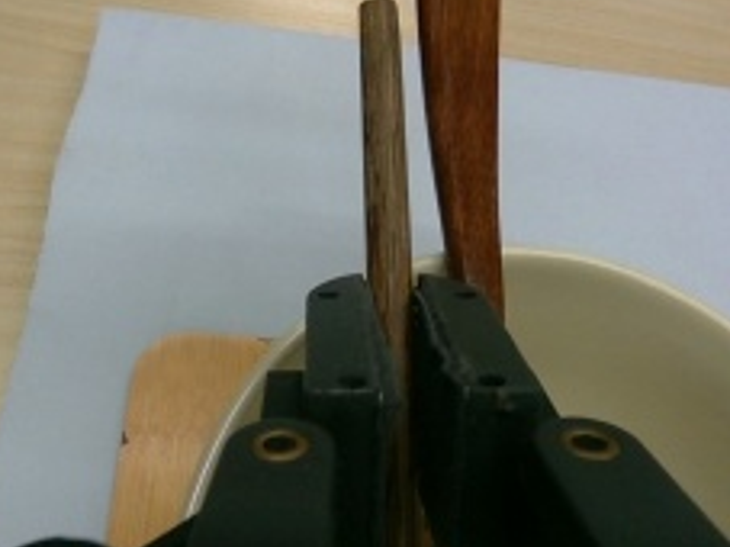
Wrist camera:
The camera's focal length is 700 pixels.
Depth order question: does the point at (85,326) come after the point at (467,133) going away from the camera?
Yes
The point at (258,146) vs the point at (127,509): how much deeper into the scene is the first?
5.9 centimetres
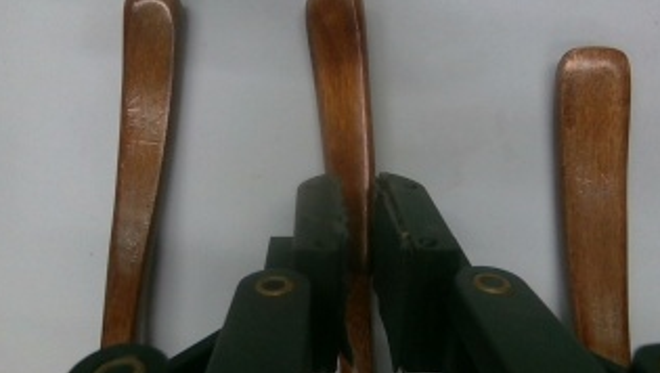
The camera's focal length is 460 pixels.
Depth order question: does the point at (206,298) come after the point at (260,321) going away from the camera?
Yes
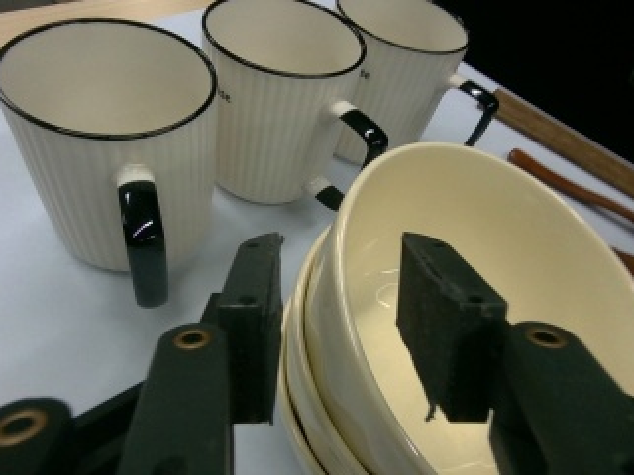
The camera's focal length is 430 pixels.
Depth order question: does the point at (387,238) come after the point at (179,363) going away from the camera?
Yes
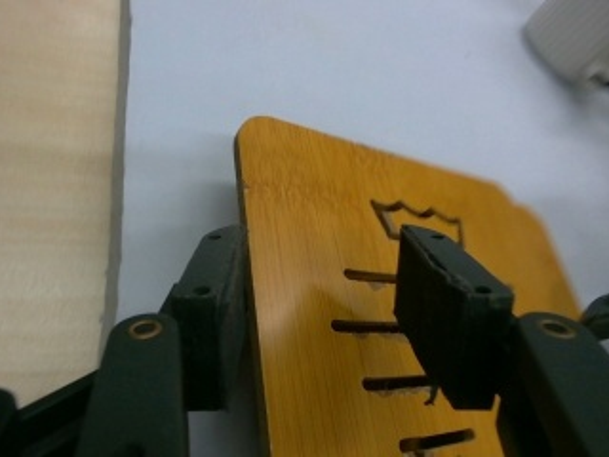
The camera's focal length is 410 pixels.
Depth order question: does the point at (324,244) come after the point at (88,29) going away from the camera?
No
